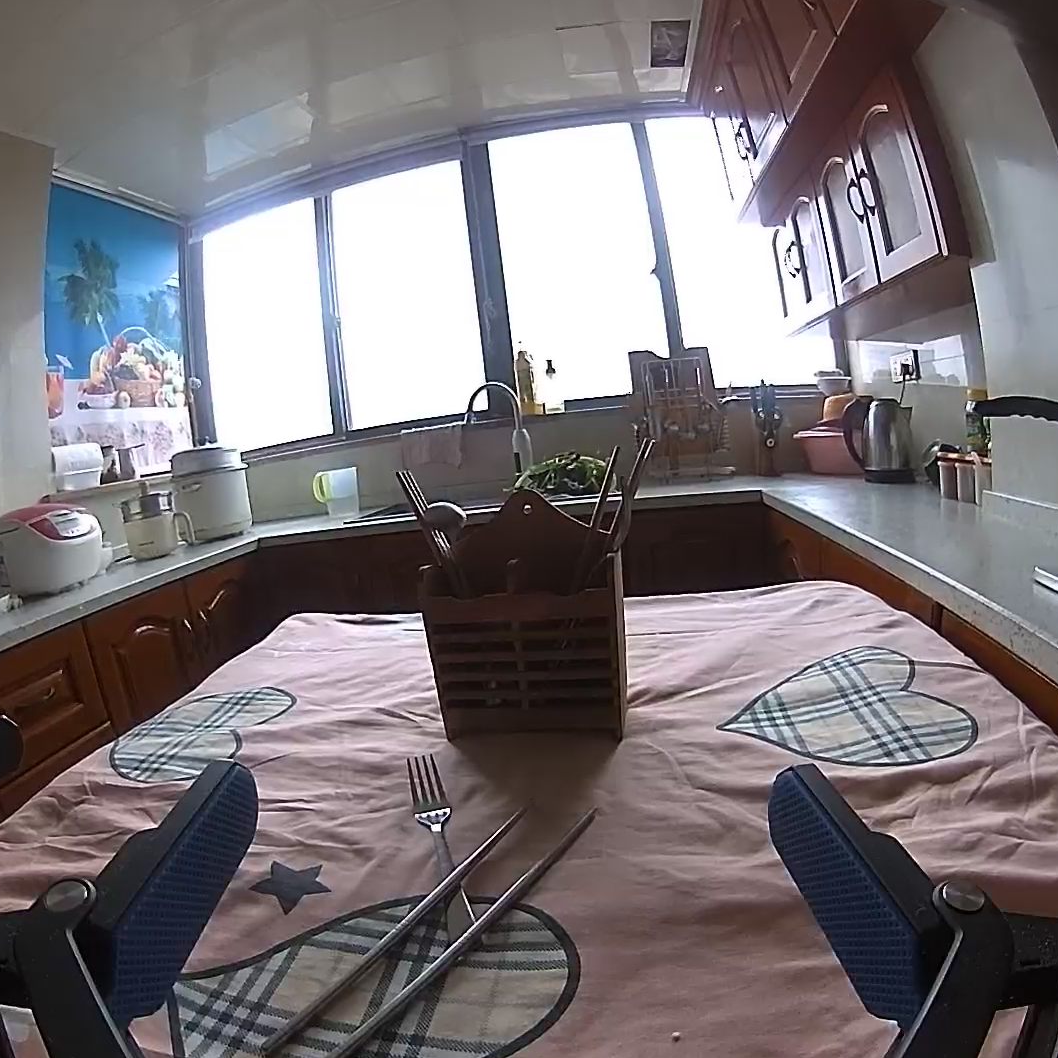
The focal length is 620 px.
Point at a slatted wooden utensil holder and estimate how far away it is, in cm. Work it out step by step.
Position in the image: (521, 660)
Edge pixels: (431, 659), (624, 646)
Size in pixels = √((624 − 431)² + (659 − 646)²) = 193 px
Physical size ≈ 14.6 cm
Depth = focal length × physical size / size in pixels = 620 × 14.6 / 193 = 46.9 cm
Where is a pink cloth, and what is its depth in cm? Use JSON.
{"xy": [693, 935], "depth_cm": 24.3}
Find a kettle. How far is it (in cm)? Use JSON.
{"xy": [876, 425], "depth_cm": 137.6}
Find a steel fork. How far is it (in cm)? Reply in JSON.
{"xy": [432, 809], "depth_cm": 38.1}
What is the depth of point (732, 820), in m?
0.325
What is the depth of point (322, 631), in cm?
81.8
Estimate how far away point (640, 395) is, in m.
1.815
